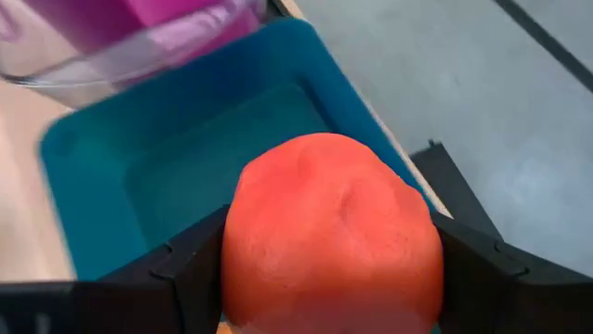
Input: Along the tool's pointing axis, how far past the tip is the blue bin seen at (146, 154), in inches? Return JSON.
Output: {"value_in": 5.3}
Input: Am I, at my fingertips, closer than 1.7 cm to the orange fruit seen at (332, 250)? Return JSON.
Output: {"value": false}
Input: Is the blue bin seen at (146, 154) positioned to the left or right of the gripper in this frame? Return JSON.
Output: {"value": "left"}
